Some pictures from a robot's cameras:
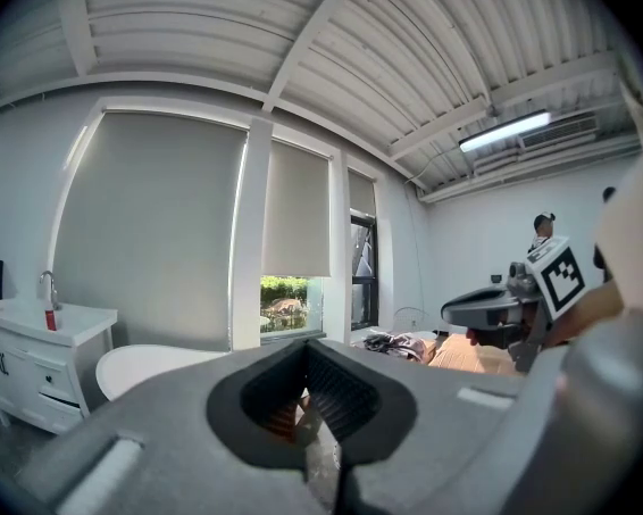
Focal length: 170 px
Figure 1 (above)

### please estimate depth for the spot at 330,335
1.78 metres

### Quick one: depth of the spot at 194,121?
1.10 metres

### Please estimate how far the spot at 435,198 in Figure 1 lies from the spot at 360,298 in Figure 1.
2.31 metres

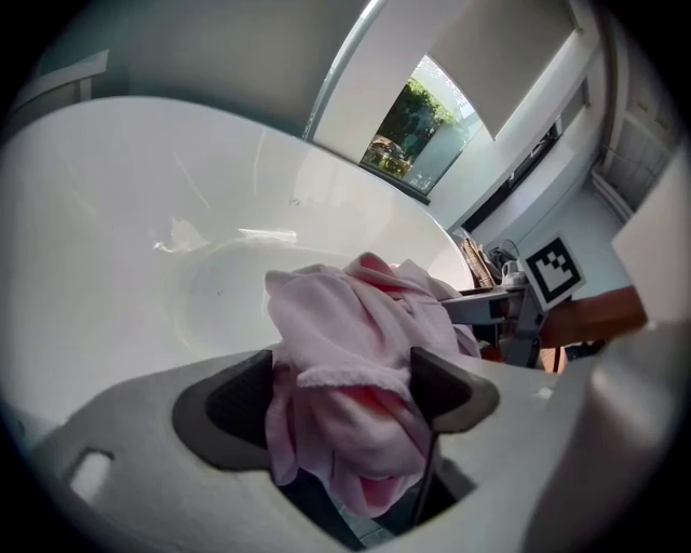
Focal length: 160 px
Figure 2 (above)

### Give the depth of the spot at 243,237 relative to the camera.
0.58 metres

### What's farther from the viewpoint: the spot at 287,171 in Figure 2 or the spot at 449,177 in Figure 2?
The spot at 449,177 in Figure 2

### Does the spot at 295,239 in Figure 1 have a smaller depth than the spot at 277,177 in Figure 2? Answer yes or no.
No

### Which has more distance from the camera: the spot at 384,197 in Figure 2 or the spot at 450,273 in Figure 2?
The spot at 384,197 in Figure 2

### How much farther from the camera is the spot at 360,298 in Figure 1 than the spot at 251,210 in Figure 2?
1.86 metres

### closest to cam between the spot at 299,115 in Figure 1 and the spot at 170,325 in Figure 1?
The spot at 170,325 in Figure 1

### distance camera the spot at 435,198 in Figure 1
2.80 metres

